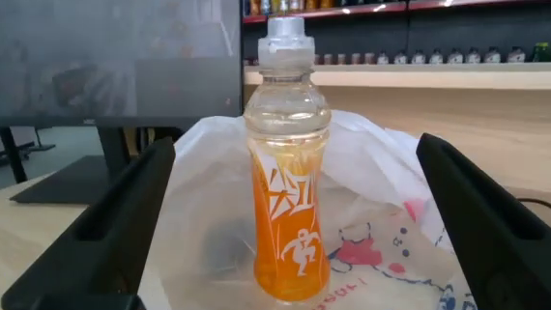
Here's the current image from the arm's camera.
Question: So how far away from us is the bottle at (289, 168) in this picture? (Unit: centimetres) Digits only.
Answer: 22.2

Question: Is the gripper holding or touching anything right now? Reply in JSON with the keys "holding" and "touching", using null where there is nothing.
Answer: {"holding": null, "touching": null}

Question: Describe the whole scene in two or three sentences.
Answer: A bottle of orange drink with a clear cap stands between the two dark gripper fingers, in front of a whitish plastic bag with red and blue printing. A dark monitor is on the left, on a light wood surface. In the background, rows of small items line the shelves.

